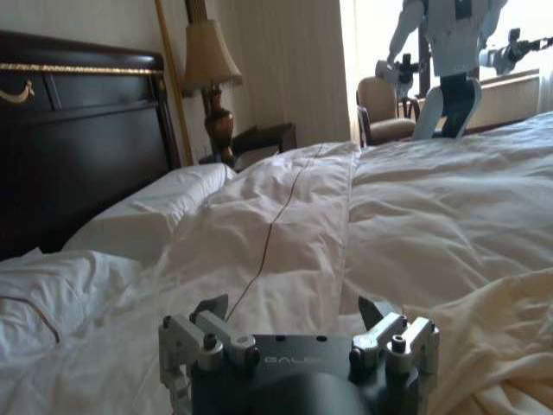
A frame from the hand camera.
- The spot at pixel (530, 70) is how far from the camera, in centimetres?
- It's 370.2 centimetres away.
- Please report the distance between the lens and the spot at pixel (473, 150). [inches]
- 44.2 inches or so.
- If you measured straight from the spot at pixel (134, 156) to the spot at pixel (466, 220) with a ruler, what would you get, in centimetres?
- roughly 146.2 centimetres
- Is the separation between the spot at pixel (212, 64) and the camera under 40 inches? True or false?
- False.
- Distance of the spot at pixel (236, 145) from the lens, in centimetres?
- The depth is 263.5 centimetres.
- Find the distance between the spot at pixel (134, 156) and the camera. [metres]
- The depth is 1.459 metres.
